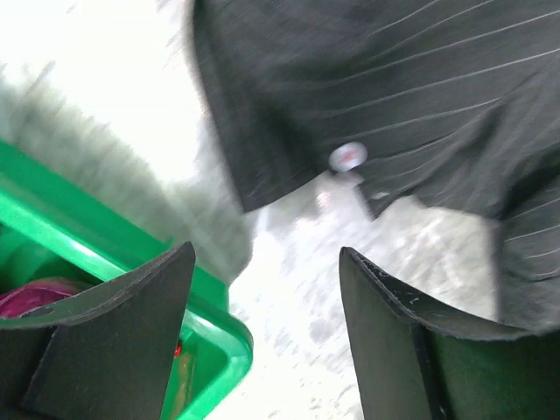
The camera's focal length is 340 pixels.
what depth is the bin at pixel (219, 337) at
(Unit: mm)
159mm.
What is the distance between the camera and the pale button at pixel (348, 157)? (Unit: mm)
148mm.
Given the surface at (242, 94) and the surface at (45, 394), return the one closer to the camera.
The surface at (45, 394).
